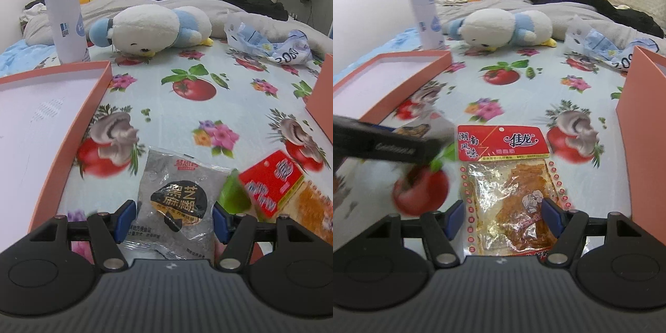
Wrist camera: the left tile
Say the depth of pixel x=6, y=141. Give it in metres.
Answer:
roughly 0.214 metres
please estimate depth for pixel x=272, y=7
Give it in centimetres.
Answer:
roughly 50.3 centimetres
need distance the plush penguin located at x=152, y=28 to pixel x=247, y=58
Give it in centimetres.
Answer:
roughly 24.3 centimetres
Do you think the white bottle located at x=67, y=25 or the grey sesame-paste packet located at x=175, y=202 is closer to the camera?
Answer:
the grey sesame-paste packet
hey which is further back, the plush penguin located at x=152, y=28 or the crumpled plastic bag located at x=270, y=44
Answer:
the crumpled plastic bag
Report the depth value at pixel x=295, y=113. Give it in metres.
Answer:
roughly 0.274 metres
